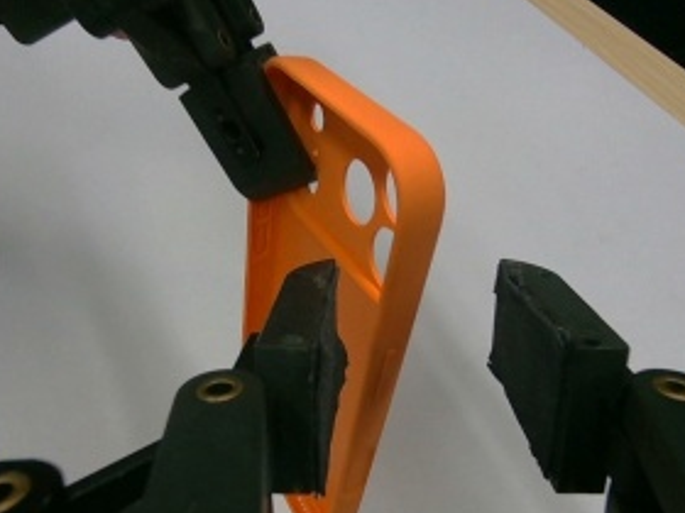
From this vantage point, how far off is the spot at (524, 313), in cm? 8.5 cm
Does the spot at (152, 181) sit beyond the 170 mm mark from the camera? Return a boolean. True
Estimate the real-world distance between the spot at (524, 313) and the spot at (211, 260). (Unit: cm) 25.0 cm
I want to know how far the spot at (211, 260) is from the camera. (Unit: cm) 31.2 cm
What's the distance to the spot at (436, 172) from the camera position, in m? 0.111 m
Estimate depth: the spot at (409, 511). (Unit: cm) 23.2 cm
